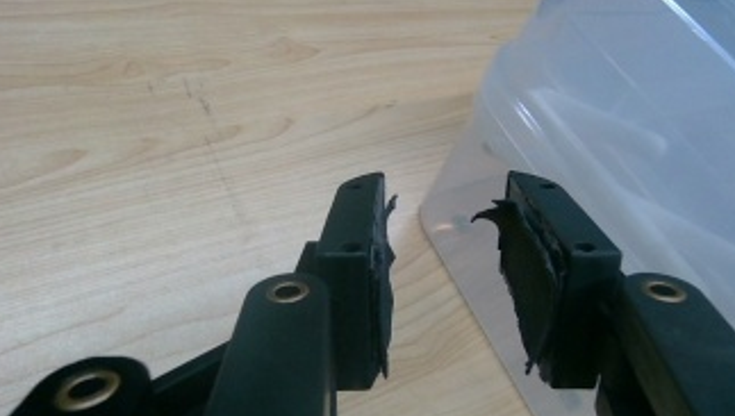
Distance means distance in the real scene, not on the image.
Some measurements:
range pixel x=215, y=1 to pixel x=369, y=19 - 4.7 inches.
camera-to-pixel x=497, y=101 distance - 8.8 inches.
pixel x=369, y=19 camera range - 16.2 inches.
